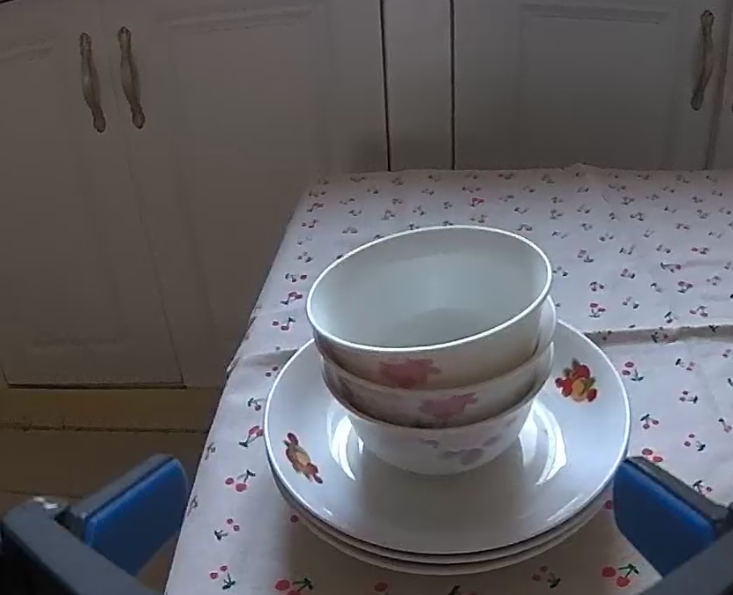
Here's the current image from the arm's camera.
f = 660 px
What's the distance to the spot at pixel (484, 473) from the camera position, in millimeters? Roughly 308 millimeters.
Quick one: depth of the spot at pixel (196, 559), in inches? Roughly 11.8 inches.
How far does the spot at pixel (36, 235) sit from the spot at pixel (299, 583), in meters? Roughly 0.862 meters.
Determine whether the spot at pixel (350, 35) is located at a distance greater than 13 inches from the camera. Yes.
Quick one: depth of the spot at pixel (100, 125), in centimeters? Roughly 85.2 centimeters.
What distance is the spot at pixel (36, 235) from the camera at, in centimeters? Roughly 95.2 centimeters.
